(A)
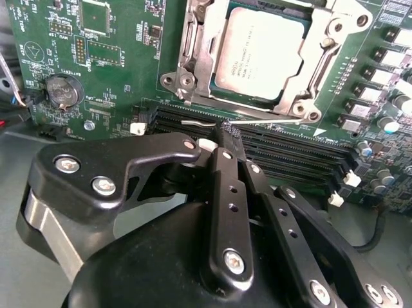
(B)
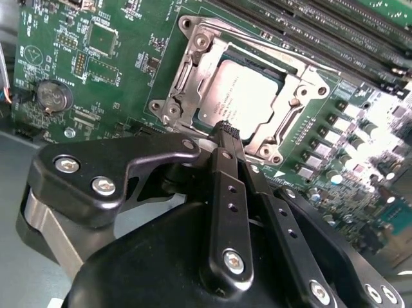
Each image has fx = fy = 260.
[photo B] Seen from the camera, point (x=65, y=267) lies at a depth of 6.8 cm.
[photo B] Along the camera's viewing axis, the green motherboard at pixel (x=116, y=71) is 16.6 cm out.
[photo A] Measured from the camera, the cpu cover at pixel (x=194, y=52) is 14.1 cm away.
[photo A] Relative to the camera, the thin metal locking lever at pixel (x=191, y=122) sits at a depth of 16.8 cm.
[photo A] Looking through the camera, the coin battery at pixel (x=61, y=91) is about 16.3 cm away.
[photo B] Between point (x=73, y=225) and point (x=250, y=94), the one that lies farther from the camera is point (x=250, y=94).
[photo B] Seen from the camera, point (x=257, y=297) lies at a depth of 6.5 cm.
